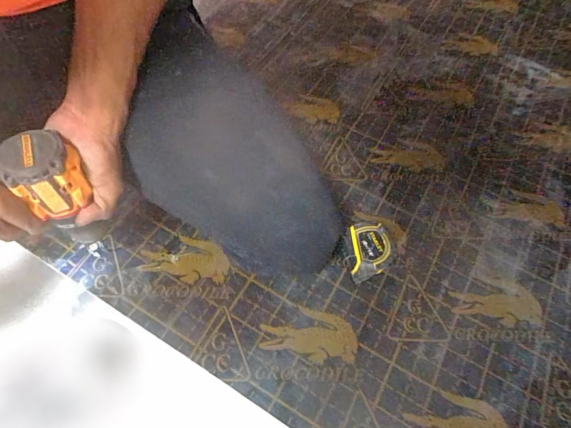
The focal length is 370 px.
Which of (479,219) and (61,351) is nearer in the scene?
(479,219)

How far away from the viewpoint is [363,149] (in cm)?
59.3

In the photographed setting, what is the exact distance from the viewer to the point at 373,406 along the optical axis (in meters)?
0.418

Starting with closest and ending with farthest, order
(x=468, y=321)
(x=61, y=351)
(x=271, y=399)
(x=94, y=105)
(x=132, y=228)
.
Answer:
(x=94, y=105)
(x=271, y=399)
(x=468, y=321)
(x=132, y=228)
(x=61, y=351)

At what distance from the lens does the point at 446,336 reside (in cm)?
45.5

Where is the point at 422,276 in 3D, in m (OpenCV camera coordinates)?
(0.183, 0.084, 0.489)

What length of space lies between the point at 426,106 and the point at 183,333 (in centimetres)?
55.1

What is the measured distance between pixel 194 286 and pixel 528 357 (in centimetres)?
42.3

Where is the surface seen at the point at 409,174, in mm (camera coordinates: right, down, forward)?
(194, -61, 571)

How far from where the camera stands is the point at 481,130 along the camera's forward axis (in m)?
0.616

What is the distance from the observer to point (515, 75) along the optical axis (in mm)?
652

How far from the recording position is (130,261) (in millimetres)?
491

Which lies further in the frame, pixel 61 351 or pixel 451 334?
pixel 61 351

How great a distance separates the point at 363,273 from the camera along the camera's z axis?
46.7 centimetres

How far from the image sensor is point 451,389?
430 mm

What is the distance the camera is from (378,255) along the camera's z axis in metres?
0.470

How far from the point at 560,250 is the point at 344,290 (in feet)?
0.974

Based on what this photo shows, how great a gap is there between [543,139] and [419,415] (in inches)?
19.12

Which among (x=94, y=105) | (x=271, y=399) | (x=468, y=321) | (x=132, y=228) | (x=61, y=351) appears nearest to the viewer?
(x=94, y=105)

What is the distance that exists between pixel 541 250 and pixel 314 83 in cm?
45.6

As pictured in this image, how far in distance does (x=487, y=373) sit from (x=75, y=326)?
0.614 meters

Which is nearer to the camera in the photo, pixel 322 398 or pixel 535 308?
pixel 322 398

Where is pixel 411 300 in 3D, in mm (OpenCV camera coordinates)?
(164, 113, 476)
